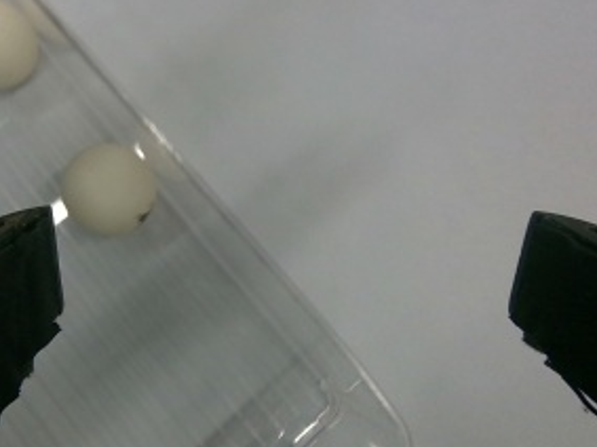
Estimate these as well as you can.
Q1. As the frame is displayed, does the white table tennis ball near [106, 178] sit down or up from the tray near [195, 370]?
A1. Up

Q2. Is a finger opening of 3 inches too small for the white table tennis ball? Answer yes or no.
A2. No

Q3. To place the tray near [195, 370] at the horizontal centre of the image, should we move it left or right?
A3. Right

